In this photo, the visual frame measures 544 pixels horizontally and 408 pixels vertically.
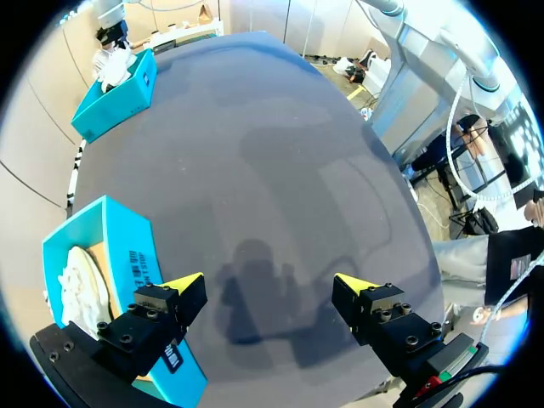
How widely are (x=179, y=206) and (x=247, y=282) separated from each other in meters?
0.20

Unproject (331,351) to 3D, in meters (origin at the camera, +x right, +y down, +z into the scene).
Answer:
(0.124, 0.288, 0.260)

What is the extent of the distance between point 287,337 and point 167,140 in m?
0.52

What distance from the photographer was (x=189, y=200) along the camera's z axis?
0.34m

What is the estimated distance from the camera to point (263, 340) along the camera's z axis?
265mm

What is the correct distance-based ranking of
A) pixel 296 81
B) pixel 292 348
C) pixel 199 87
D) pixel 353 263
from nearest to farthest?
pixel 292 348 < pixel 353 263 < pixel 199 87 < pixel 296 81

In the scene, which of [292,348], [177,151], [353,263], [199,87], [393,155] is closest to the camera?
[292,348]

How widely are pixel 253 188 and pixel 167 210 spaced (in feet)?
0.62

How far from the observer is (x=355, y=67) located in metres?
1.68

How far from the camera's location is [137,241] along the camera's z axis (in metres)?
0.24

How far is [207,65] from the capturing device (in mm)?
523

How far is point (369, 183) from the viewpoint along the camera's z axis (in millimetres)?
386

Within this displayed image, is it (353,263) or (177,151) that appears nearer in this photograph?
(353,263)

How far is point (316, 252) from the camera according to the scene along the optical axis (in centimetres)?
32.7

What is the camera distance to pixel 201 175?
361mm

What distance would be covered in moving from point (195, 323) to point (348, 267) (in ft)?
1.03

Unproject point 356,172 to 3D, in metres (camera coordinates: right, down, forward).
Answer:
(0.208, -0.087, 0.393)

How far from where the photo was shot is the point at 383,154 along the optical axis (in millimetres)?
423

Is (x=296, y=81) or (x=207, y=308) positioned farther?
(x=296, y=81)

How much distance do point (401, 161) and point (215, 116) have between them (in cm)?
95.0

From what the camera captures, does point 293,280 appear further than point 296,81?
No

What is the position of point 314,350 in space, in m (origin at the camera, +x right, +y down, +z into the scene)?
(0.085, 0.277, 0.261)

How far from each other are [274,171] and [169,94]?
18.76 inches
